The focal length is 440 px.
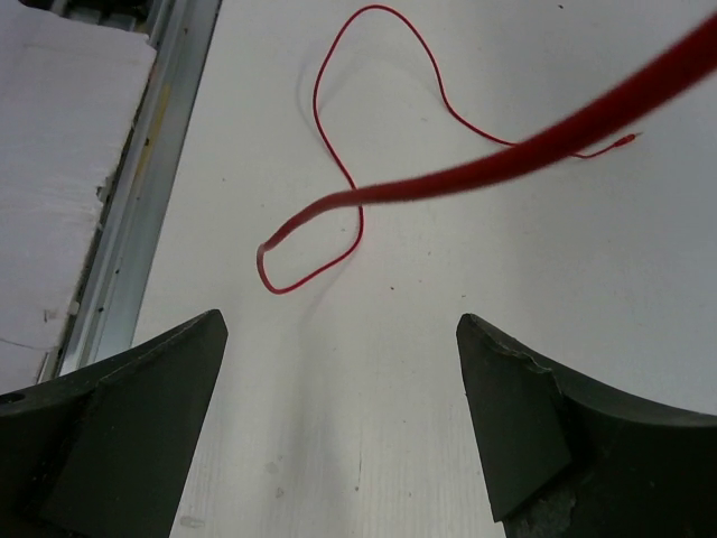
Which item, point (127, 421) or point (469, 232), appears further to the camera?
point (469, 232)

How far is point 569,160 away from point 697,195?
0.459 feet

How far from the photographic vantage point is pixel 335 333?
12.36 inches

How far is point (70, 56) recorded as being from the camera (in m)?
0.36

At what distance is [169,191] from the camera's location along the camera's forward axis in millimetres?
334

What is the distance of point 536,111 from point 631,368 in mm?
260

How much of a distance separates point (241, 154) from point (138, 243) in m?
0.11

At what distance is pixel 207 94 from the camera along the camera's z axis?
375 mm

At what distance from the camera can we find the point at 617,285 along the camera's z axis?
37.6 centimetres

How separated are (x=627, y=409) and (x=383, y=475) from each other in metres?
0.24

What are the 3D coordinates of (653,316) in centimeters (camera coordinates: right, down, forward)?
(25.1, 3.5, 37.0)

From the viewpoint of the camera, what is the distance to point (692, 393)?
13.67 inches

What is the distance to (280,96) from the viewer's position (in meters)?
0.39

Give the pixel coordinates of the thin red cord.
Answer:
[343,164]

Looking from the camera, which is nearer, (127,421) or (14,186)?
(127,421)

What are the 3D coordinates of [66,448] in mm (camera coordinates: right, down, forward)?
(-46, 27, 69)

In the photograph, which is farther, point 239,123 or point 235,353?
point 239,123

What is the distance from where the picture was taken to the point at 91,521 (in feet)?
0.26
